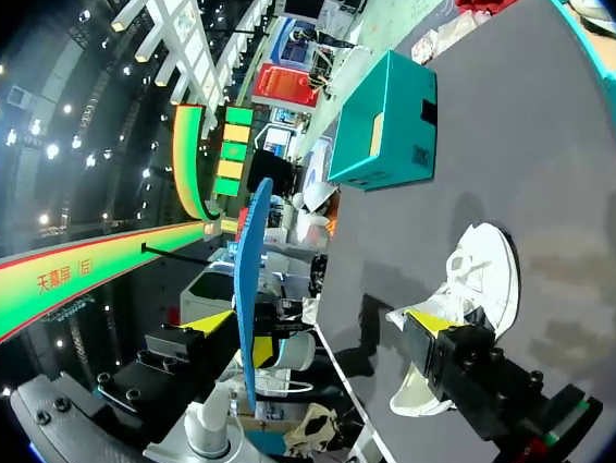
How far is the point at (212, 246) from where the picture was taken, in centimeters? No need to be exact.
Approx. 751cm.

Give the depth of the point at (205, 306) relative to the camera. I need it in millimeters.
Approx. 4549mm.

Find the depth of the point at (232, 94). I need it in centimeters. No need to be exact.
Approx. 688cm.

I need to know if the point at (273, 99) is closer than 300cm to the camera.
No.

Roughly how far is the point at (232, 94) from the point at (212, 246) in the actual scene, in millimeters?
Approx. 5458mm.

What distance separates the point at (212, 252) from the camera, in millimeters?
Approx. 7419mm.

